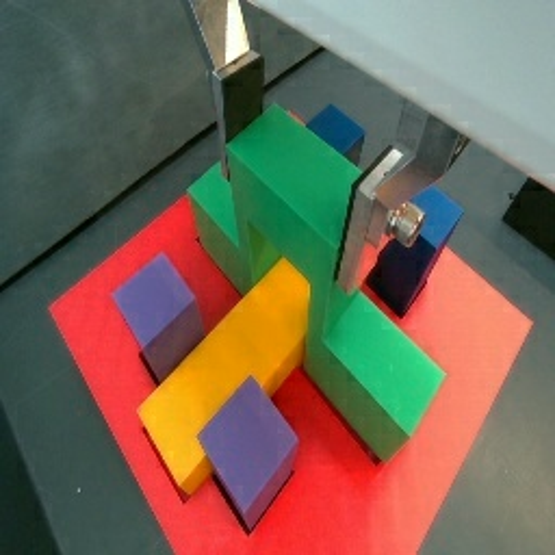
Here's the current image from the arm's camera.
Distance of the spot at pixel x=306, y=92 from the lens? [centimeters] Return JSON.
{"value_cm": 41.6}

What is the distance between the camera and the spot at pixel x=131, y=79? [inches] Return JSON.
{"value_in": 13.0}

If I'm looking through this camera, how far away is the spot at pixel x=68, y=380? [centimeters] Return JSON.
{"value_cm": 26.0}

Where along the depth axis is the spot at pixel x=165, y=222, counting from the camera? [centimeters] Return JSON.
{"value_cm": 25.6}

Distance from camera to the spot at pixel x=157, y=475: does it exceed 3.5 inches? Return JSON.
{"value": true}

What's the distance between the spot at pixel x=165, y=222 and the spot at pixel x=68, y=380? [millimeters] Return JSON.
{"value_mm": 119}

